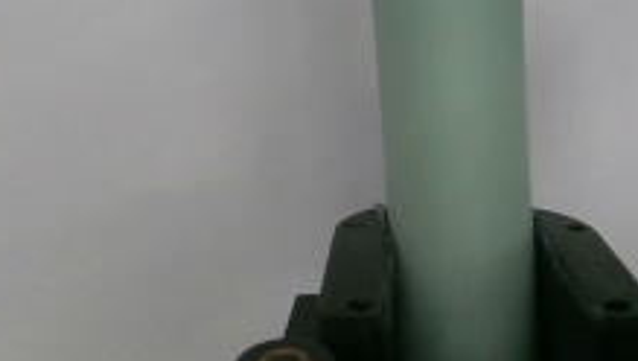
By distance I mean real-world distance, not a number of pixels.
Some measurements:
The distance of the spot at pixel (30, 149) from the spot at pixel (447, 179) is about 9.6 centimeters.
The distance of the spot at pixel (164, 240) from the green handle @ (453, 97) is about 7.6 centimeters.
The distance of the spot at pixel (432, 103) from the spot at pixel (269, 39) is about 7.2 centimeters.
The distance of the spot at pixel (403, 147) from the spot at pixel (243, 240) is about 5.8 centimeters.
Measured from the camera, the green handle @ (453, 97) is 8.4 centimeters away.
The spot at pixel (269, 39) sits 14.8 centimeters from the camera.
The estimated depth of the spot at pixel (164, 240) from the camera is 13.6 centimeters.
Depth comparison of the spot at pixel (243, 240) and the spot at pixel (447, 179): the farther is the spot at pixel (243, 240).
